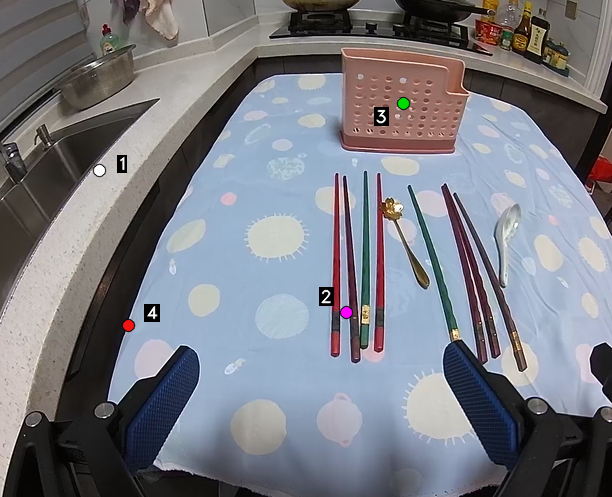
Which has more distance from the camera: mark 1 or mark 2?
It would be mark 1.
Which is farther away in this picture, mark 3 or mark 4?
Mark 3 is further away.
